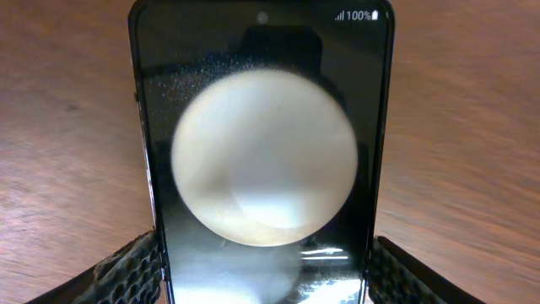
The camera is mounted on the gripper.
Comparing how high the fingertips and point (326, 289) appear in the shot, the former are higher.
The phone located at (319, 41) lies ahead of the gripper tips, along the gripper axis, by 0.01 m.
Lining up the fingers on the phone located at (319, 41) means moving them 0.01 m to the right and 0.07 m up.
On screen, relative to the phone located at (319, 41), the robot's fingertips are lower.
